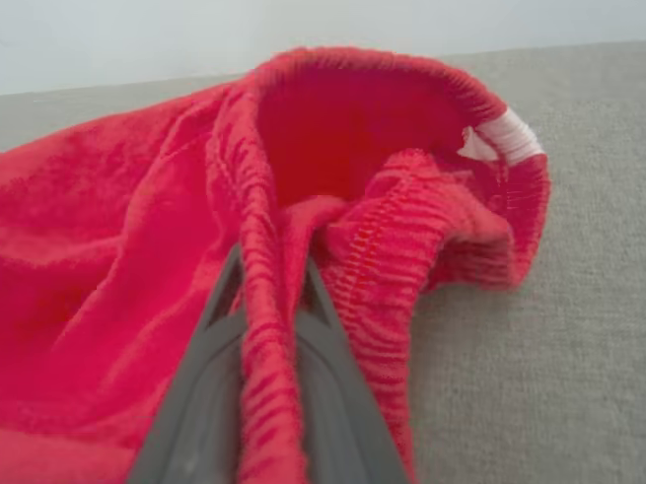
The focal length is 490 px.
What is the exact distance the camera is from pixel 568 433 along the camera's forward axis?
11.9cm

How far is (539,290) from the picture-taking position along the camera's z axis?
14.9 cm

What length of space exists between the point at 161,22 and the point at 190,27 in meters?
0.035

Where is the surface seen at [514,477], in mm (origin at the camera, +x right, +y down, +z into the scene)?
(44, 55, 114)

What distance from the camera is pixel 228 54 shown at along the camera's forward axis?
507mm

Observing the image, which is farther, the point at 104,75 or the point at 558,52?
the point at 104,75

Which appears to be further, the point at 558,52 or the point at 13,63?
the point at 13,63

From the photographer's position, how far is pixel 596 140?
198mm

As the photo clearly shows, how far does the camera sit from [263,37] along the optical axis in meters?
0.486

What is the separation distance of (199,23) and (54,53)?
0.673ft

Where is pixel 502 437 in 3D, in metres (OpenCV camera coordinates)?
(0.044, 0.048, 0.121)

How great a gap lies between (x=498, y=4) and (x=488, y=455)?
406mm

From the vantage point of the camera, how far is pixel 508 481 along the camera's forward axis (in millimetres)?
114

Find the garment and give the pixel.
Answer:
(49,311)

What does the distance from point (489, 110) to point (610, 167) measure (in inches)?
2.97

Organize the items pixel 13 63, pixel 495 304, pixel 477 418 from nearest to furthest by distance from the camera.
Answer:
pixel 477 418 < pixel 495 304 < pixel 13 63

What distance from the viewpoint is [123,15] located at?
507mm

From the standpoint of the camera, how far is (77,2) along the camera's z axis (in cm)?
50.9
